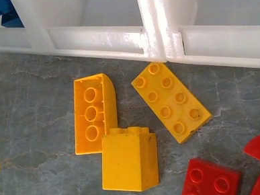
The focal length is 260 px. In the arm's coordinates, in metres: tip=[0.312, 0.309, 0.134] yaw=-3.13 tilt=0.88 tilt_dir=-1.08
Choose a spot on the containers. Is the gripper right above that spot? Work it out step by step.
Containers: pixel (155, 33)
Where the gripper would land: (210, 153)
Gap right in the image: about -0.018 m
Gap up in the image: about 0.078 m
Image right, in the arm's axes = (cos(yaw), sin(yaw)) = (cos(-3.13), sin(-3.13)) = (-1.000, -0.012)
Image up, in the arm's axes = (-sin(yaw), cos(yaw)) = (0.012, -1.000)
Move = gap right * image right + gap up * image up = -0.018 * (-1.000, -0.012) + 0.078 * (0.012, -1.000) = (0.019, -0.078) m
New position = tip + move = (0.312, 0.309) + (0.019, -0.078) = (0.331, 0.231) m
Length of the move = sqrt(0.019^2 + (-0.078)^2) = 0.080 m
Lined up (within 0.02 m)? 0.080 >= 0.02, so no
